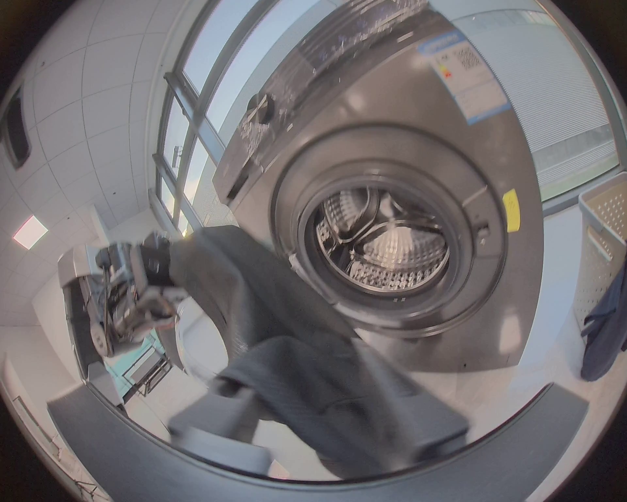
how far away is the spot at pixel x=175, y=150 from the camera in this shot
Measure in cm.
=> 167.8 centimetres
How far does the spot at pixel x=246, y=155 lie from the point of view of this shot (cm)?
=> 29.9 centimetres
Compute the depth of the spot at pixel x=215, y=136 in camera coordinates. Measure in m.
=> 1.310 metres
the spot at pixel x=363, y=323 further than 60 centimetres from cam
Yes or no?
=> No
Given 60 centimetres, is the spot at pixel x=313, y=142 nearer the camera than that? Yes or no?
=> Yes
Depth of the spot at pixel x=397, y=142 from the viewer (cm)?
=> 18.3 centimetres
